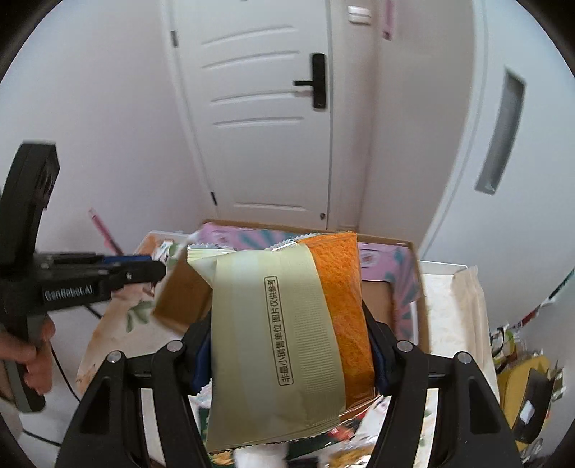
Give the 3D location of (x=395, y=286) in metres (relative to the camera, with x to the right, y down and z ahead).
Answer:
(0.166, 0.063, 0.310)

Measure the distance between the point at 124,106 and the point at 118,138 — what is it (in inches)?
5.78

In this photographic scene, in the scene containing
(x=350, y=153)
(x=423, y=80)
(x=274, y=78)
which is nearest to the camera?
(x=423, y=80)

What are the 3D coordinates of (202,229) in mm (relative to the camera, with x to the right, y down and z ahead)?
(-130, -24, 321)

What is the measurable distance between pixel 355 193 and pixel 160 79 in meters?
1.246

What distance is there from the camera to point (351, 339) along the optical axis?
0.264 feet

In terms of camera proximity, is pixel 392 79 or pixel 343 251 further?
pixel 392 79

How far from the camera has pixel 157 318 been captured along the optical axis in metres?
0.218

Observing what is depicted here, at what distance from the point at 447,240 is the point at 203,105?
3.938 ft

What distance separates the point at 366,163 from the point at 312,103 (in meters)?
0.413

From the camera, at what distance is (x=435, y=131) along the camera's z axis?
266 mm

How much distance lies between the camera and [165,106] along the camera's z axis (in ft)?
2.759

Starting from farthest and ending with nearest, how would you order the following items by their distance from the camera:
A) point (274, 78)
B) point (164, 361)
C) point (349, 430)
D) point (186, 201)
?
1. point (186, 201)
2. point (274, 78)
3. point (349, 430)
4. point (164, 361)

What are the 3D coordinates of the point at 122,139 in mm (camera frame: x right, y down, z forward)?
(-703, -450, 658)

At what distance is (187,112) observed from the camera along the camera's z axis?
3.169 feet

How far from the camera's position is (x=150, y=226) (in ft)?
3.117

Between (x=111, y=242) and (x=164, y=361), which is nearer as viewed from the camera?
(x=164, y=361)

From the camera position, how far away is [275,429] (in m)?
0.060

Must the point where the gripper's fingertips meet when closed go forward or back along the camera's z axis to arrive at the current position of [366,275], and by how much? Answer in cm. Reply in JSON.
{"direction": "forward", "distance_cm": 19.7}

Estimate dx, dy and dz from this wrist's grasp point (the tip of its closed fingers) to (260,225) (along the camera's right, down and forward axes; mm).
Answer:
(-40, -65, 183)

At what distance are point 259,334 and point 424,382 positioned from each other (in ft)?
0.213

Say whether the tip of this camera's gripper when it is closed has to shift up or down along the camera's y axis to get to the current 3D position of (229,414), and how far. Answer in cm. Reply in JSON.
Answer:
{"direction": "down", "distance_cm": 2.6}

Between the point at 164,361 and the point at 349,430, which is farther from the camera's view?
the point at 349,430

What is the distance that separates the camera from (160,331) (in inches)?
12.15

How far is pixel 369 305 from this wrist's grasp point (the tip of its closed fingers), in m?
0.232

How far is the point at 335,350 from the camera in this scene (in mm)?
78

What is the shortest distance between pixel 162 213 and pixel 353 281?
1.173 m
